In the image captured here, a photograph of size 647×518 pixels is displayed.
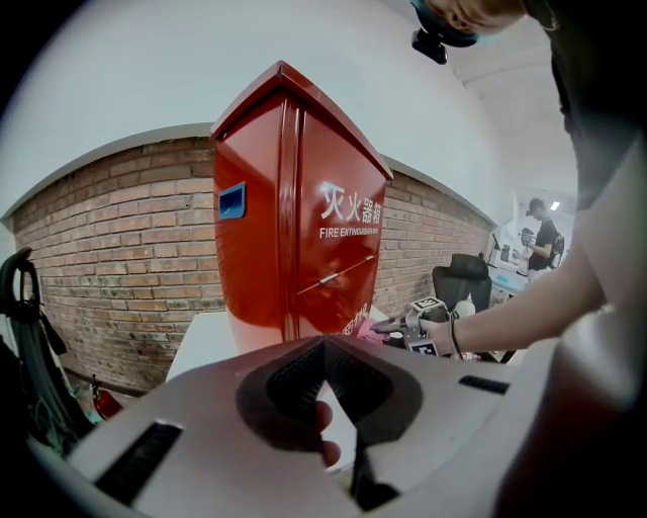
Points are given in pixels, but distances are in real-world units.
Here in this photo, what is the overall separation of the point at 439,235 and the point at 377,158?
1.15m

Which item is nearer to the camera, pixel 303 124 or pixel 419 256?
pixel 303 124

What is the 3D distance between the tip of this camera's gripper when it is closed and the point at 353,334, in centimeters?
27.8

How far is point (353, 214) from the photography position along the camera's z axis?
8.98 inches

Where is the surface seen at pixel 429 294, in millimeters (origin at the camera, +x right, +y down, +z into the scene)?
(976, 322, 1204)

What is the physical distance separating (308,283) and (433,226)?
1.21m

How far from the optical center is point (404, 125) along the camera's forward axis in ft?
1.74

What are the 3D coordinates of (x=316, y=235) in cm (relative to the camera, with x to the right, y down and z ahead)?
(-0.5, -2.7, 16.7)

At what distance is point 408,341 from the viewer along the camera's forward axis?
0.26 meters

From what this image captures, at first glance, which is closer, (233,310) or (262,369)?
(262,369)

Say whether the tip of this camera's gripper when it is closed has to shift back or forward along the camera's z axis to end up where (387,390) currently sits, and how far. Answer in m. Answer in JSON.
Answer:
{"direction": "back", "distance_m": 0.058}

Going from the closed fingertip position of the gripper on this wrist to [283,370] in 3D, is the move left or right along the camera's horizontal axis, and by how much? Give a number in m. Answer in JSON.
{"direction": "left", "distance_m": 0.027}

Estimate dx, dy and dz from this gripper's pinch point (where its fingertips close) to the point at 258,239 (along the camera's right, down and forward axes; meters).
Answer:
(-0.070, -0.073, 0.034)

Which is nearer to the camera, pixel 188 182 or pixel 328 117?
pixel 328 117

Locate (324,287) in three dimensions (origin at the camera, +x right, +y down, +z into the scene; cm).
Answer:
(0.3, 3.7, 20.0)

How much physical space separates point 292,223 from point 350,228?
116 mm

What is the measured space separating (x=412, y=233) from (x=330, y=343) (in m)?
1.03

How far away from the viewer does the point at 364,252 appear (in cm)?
30.0

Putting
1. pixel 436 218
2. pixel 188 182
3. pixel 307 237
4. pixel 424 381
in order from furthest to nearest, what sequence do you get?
pixel 436 218, pixel 188 182, pixel 307 237, pixel 424 381

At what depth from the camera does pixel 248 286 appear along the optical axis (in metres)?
0.17

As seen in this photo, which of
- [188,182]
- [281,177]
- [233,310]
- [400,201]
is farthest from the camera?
[400,201]

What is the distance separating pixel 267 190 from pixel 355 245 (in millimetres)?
173

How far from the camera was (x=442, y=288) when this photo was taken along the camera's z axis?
2.919 ft

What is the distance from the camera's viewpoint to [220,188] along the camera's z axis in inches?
7.21

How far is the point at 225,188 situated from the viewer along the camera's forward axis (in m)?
0.17

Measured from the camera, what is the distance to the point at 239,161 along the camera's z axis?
0.477ft

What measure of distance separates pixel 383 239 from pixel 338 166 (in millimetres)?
728
